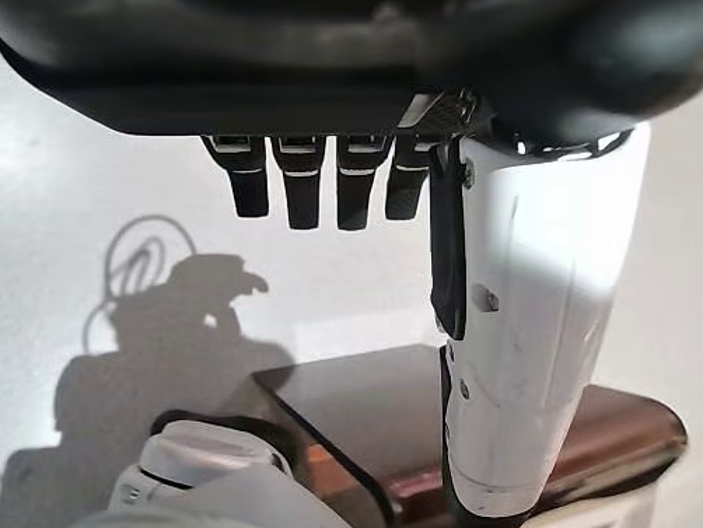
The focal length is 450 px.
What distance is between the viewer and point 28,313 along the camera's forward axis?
0.50 meters

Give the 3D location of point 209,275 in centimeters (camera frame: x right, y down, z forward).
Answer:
(-18.6, 1.4, 58.5)

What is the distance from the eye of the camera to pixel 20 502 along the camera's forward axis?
0.47 m

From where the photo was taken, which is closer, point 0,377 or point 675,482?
point 0,377

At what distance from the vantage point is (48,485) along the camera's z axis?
0.48 m

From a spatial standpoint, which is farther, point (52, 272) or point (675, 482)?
point (675, 482)

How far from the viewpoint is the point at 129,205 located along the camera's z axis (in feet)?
1.84

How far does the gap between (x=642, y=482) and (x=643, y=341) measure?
618 millimetres

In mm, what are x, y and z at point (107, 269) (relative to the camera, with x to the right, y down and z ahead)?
(-296, 7, 539)

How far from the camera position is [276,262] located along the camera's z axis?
62.3cm

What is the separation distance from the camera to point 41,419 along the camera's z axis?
0.49m

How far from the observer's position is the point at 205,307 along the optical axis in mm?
576

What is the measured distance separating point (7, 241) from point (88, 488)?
11.54 inches

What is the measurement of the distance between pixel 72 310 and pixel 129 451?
0.18 metres

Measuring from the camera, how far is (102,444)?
0.51 metres

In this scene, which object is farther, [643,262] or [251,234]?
[643,262]

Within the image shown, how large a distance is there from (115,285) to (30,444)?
19.2 cm

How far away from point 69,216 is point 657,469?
0.63 m

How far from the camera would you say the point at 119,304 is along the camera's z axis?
539mm

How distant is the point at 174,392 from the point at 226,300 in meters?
0.13

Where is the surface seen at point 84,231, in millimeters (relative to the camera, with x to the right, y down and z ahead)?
(-323, -39, 536)
